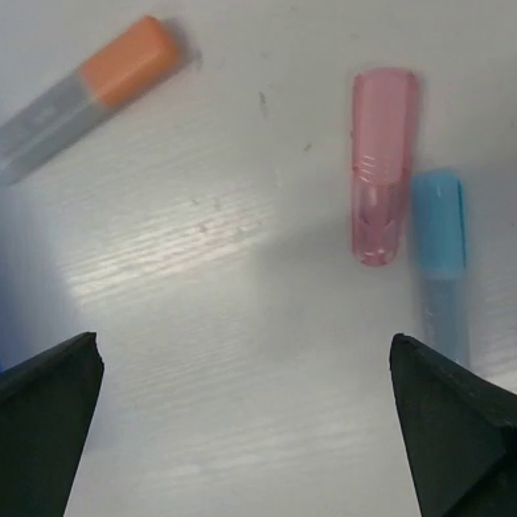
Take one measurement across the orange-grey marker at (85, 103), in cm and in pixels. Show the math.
Physical size ≈ 2.8 cm
Endpoints: (65, 76), (100, 123)
Size in pixels = √((100 - 65)² + (123 - 76)²) = 59 px
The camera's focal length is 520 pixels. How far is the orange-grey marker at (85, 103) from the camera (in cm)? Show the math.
Distance from the camera = focal length · physical size / size in pixels = 520 · 2.8 / 59 = 24.7 cm
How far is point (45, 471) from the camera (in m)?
0.113
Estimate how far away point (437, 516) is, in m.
0.109
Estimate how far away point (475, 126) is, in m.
0.229
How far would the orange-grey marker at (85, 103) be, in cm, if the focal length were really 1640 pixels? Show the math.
Distance from the camera = focal length · physical size / size in pixels = 1640 · 2.8 / 59 = 77.8 cm
